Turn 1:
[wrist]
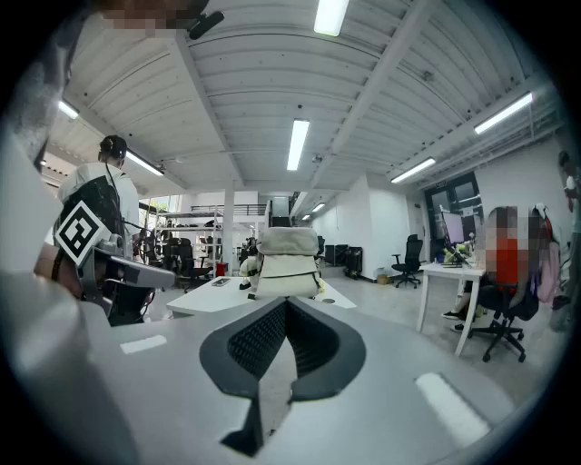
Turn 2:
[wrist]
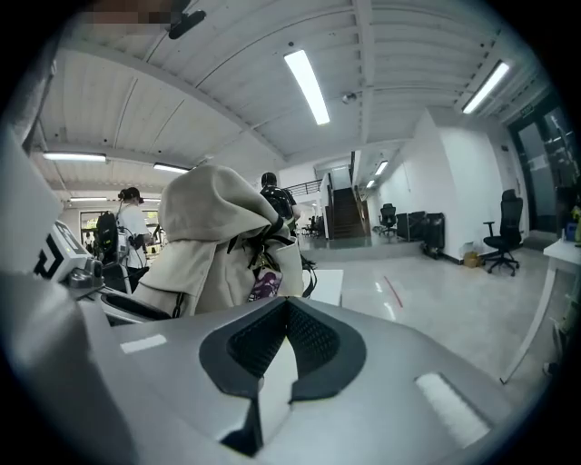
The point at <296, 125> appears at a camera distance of 89.3 inches.
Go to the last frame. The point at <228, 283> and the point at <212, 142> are 118.1 inches apart.
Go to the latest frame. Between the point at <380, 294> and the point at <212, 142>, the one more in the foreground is the point at <380, 294>.
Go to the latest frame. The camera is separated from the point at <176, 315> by 5.5 inches.
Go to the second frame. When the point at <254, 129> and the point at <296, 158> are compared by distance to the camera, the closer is the point at <254, 129>.
